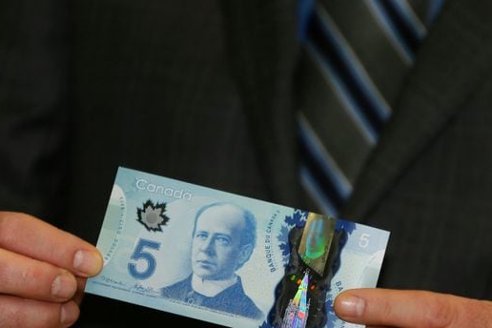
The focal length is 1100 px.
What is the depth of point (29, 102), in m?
0.724
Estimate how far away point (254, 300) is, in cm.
60.1
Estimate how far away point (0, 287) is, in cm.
55.7
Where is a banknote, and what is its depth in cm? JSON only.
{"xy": [235, 261], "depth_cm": 60.4}
